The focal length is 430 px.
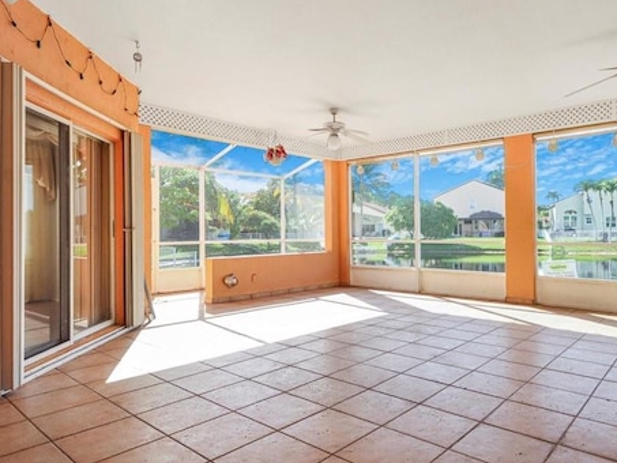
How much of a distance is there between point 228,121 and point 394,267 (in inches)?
162

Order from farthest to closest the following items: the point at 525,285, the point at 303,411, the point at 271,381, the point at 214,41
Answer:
the point at 525,285
the point at 214,41
the point at 271,381
the point at 303,411

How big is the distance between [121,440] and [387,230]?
6.83 meters

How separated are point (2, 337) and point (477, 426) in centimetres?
330

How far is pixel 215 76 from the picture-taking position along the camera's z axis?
204 inches

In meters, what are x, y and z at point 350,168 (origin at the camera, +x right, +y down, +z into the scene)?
(0.94, -1.38, 9.37)

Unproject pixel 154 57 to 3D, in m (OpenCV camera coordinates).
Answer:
(-1.55, -1.78, 4.67)

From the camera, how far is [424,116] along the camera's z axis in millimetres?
6619

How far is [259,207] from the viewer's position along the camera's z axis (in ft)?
31.2

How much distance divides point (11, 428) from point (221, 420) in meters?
1.23

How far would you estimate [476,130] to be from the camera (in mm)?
7054

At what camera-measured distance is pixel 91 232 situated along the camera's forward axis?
513 cm

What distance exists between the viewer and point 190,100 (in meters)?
6.14

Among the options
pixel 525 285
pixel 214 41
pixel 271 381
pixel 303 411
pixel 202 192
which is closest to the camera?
pixel 303 411

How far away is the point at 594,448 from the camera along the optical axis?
220 cm

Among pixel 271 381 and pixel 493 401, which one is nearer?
pixel 493 401

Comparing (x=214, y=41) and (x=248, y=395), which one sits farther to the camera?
(x=214, y=41)

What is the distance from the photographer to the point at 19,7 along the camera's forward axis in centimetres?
359

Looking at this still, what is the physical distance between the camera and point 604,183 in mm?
6000

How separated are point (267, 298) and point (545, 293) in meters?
4.55

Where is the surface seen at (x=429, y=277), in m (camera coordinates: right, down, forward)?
(2.32, 0.87, 8.05)

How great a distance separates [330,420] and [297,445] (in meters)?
0.36

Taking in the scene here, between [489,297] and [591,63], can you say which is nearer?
[591,63]
